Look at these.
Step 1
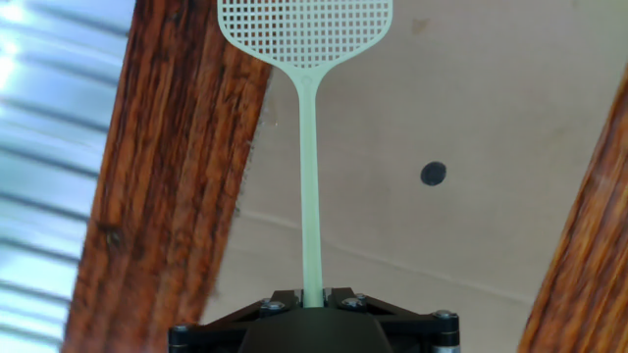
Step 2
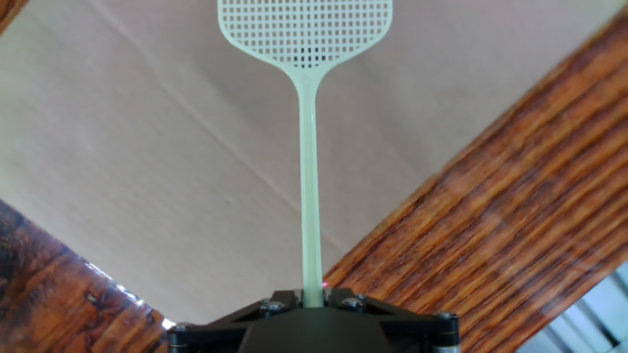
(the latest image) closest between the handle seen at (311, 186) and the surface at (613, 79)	The handle seen at (311, 186)
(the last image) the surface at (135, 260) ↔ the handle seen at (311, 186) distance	9.2 inches
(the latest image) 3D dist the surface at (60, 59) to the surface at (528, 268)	15.9 inches
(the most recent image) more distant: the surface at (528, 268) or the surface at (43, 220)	The surface at (528, 268)
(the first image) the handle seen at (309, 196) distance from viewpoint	6.5 inches
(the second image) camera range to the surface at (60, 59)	11.8 inches
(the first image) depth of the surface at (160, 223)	14.8 inches
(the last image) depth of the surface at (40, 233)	13.3 inches
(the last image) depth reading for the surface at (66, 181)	12.7 inches
